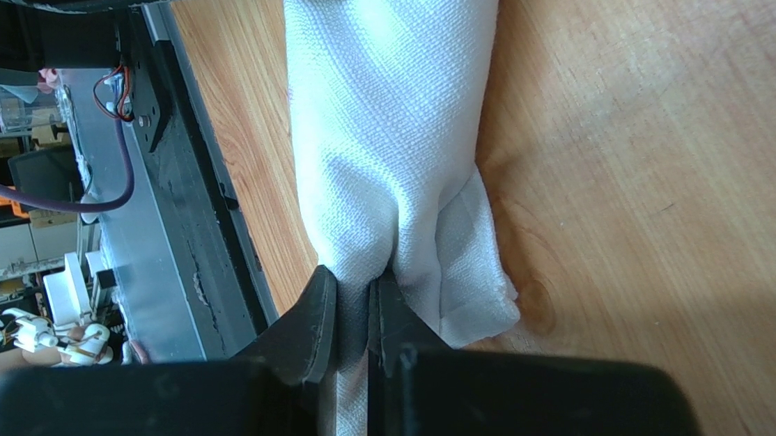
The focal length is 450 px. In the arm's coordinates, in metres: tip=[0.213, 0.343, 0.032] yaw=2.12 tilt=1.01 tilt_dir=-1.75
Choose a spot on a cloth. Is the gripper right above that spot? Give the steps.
Cloth: at (387, 46)
Where the gripper would land: (397, 261)
Gap right in the image ≈ 0.022 m (as if seen from straight overhead; perspective puts the point's pixel left of the landing spot)
Gap up in the image ≈ 0.070 m
Image right, in the arm's axes = (cos(yaw), sin(yaw)) = (cos(2.12), sin(2.12)) = (-0.522, 0.853)
Image up, in the arm's axes = (-sin(yaw), cos(yaw)) = (-0.853, -0.522)
Move = gap right * image right + gap up * image up = 0.022 * (-0.522, 0.853) + 0.070 * (-0.853, -0.522) = (-0.071, -0.018) m
Goal = tip + move = (0.213, 0.343) + (-0.071, -0.018) = (0.142, 0.325) m
Length of the move = sqrt((-0.071)^2 + (-0.018)^2) = 0.073 m
Lined up (within 0.02 m)? 0.073 >= 0.02, so no
